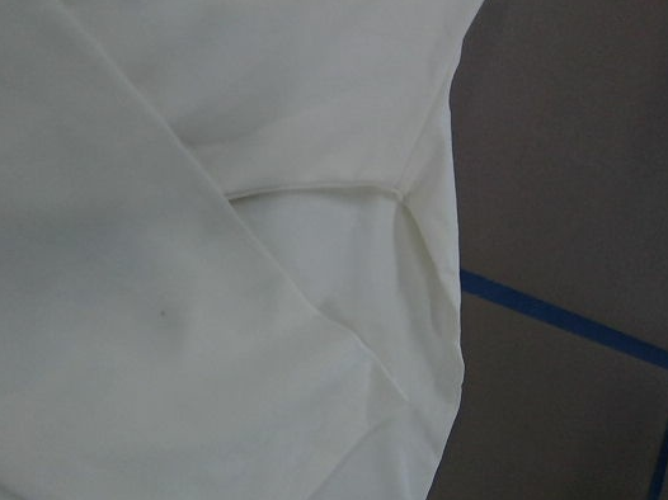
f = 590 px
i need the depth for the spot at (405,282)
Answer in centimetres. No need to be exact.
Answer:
26 centimetres
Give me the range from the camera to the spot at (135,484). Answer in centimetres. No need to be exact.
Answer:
22 centimetres
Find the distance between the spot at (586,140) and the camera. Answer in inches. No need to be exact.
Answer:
12 inches
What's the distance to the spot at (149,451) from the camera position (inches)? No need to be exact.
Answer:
9 inches
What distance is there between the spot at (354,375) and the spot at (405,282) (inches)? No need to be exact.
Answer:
2 inches
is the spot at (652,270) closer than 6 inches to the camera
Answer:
No
